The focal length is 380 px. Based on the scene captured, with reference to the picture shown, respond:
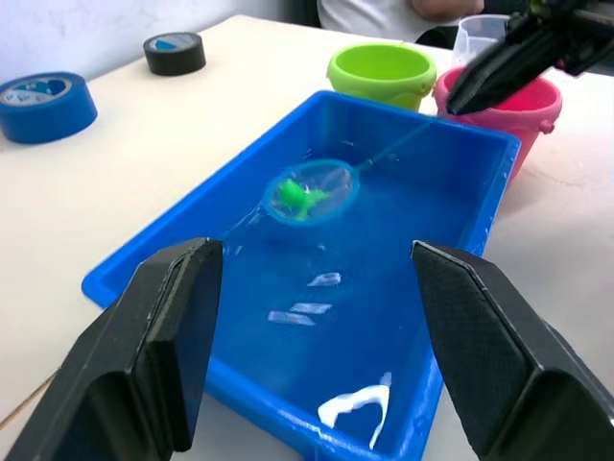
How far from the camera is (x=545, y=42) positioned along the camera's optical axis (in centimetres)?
23.1

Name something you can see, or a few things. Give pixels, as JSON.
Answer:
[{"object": "clear cup", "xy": [472, 35]}, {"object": "green bucket", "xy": [377, 72]}, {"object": "pink bucket", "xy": [523, 103]}]

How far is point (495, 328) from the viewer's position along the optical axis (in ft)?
0.203

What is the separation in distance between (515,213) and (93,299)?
13.43 inches

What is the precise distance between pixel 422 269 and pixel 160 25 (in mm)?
794

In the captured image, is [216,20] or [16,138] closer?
[16,138]

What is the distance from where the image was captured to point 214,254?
0.285 ft

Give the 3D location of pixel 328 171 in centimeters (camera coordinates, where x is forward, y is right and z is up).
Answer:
(35.0, 2.1, 5.5)

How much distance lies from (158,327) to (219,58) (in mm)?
677

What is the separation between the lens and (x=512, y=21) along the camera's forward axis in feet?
0.806

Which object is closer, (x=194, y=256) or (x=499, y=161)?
(x=194, y=256)

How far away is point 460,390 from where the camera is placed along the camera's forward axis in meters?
0.074

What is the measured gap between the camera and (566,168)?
399 mm

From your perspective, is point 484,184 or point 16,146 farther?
point 16,146

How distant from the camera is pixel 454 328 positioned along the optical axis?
0.246 feet

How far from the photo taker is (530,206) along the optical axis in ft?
1.151

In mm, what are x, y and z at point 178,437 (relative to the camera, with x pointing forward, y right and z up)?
(64, -22, -35)
